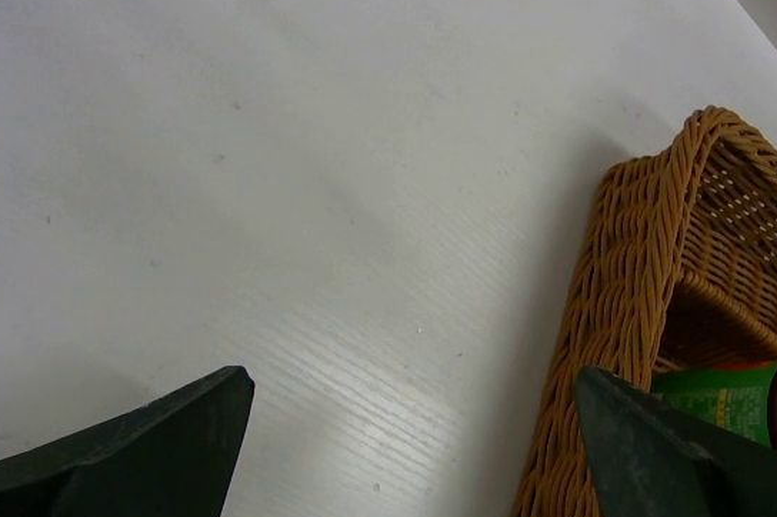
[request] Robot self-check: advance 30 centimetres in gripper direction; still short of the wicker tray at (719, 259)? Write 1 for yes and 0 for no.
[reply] 0
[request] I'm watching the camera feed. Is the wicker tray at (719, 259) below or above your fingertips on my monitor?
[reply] above
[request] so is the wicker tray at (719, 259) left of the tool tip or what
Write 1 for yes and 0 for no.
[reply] 0
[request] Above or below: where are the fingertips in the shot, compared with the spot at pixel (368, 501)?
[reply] above
